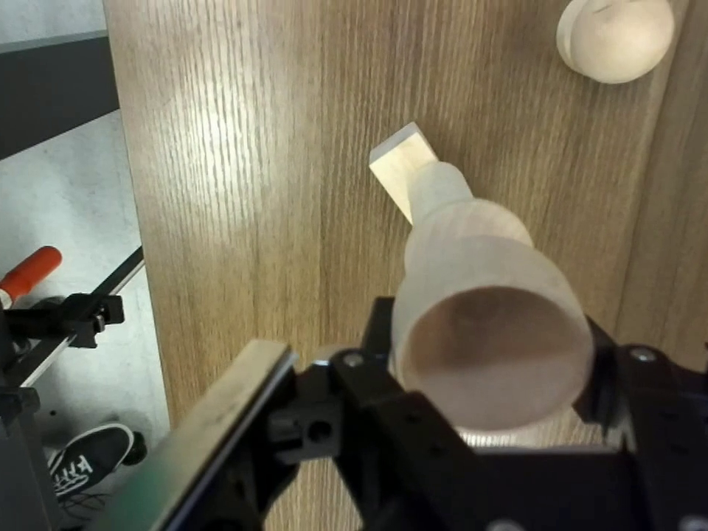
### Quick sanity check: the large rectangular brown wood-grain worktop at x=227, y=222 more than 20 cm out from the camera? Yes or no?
yes

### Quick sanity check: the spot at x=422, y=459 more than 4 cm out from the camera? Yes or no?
yes

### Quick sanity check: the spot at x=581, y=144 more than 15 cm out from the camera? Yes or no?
yes

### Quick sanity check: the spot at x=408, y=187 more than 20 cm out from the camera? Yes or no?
yes

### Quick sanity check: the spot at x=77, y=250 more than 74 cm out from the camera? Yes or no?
yes

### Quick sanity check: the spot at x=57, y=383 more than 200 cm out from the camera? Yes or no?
no

